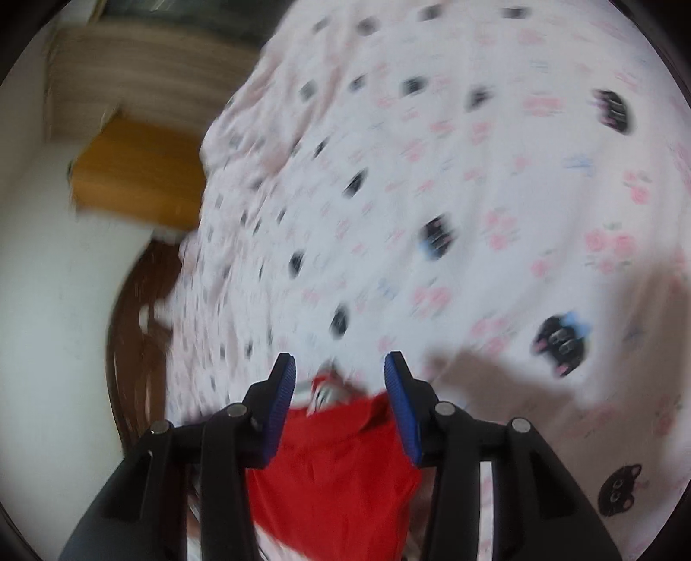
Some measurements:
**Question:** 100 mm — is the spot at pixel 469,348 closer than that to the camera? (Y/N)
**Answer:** N.

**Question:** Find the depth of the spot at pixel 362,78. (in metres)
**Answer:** 0.290 m.

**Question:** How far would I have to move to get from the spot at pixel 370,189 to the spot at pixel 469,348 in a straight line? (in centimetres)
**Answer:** 18.5 cm.

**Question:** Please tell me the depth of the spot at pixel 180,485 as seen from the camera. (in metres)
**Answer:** 0.053 m.

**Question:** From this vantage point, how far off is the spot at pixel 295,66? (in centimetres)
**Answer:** 36.7 cm.

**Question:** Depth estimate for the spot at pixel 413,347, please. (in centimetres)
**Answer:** 18.2 cm.

